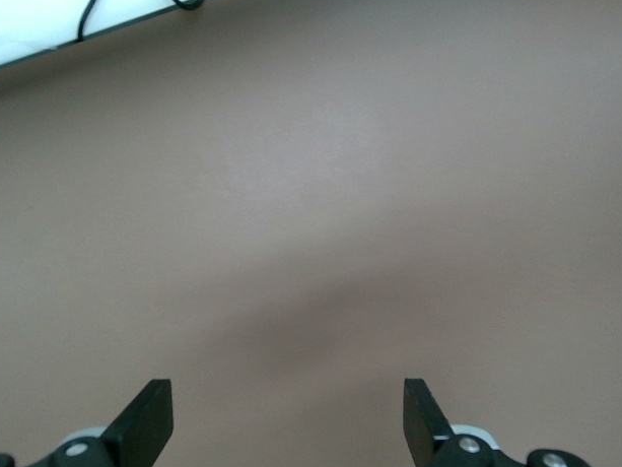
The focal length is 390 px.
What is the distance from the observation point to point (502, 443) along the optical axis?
531 millimetres

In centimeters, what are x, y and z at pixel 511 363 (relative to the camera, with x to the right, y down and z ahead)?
(27.1, 17.6, 52.3)

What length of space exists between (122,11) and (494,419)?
0.716 m

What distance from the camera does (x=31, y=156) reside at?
1.622 ft

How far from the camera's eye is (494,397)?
52.7 cm

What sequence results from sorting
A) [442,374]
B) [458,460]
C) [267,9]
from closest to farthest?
[458,460] → [267,9] → [442,374]

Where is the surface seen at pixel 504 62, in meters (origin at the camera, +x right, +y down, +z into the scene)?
(0.244, -0.215, 0.492)

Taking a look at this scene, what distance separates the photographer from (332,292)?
1.682 ft

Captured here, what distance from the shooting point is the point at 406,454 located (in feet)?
1.743

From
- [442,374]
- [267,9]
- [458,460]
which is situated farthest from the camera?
[442,374]

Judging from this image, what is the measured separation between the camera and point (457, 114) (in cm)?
49.6

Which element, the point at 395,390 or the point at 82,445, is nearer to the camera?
the point at 82,445

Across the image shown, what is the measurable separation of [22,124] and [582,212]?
0.725 m

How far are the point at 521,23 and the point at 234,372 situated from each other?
22.71 inches

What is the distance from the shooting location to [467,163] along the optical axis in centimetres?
50.1

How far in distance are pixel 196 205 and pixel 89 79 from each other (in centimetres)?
20.2

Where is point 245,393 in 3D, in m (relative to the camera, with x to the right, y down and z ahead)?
(-0.088, 0.214, 0.522)

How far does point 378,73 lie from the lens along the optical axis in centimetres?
49.1

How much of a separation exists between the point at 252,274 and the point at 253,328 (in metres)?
0.072

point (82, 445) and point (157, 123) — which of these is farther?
point (157, 123)

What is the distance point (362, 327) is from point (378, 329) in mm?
22

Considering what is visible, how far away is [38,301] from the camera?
20.05 inches

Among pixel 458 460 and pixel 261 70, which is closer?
pixel 458 460
